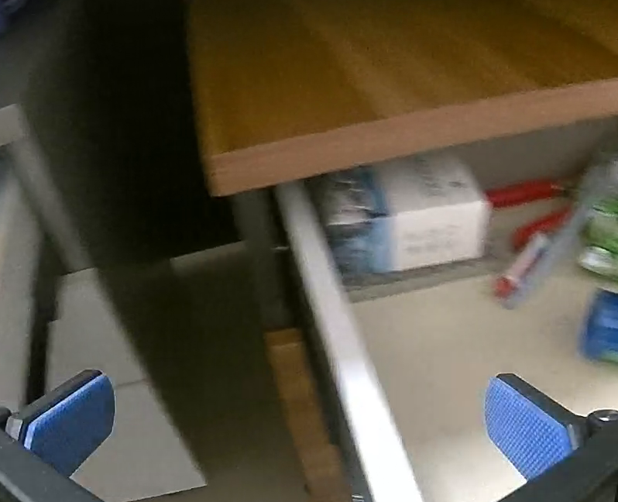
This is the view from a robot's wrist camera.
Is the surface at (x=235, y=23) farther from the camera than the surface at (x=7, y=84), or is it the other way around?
The surface at (x=235, y=23)

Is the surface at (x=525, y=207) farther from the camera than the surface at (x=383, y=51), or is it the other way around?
The surface at (x=525, y=207)

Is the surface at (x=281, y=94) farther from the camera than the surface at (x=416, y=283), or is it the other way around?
The surface at (x=416, y=283)

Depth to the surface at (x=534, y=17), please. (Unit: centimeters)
Approximately 39.0 cm

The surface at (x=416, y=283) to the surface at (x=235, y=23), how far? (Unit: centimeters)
Approximately 24.3 cm

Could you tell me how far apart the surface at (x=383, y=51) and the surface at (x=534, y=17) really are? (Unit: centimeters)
Approximately 13.5 cm

